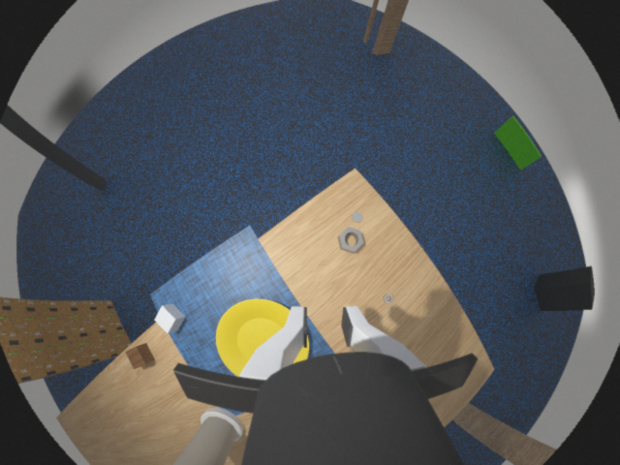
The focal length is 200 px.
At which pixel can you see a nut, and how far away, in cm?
(385,298), 33.4 cm

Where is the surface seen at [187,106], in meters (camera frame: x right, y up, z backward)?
(-1.092, 1.126, -1.349)

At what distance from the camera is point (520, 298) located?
43.26 inches

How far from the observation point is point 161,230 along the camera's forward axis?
110.2 centimetres

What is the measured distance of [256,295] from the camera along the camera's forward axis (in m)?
0.333

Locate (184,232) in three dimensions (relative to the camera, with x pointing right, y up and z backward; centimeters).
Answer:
(-78.0, 0.3, -110.8)

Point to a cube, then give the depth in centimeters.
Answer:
(170, 318), 27.8 centimeters

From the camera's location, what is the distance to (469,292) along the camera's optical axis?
1103 millimetres

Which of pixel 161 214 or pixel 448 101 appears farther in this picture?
pixel 448 101

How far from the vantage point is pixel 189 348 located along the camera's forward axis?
11.85 inches

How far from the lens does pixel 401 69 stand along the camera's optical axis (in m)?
1.610

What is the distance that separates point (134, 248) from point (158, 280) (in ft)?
1.090

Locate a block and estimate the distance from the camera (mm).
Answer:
(139,356), 254 mm

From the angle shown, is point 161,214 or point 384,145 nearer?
point 161,214

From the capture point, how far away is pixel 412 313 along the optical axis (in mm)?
337

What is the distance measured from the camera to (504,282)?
3.702 feet

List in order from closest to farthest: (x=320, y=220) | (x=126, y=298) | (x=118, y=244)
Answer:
(x=320, y=220) → (x=126, y=298) → (x=118, y=244)

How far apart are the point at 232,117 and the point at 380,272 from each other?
1535 millimetres

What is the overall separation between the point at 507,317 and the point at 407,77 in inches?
99.95

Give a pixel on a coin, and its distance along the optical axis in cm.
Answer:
[356, 217], 37.2 cm

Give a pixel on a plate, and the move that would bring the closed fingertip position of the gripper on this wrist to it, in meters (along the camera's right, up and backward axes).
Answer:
(250,331), offset (-0.113, -0.115, -0.186)

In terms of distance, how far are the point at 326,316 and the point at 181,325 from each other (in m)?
0.278
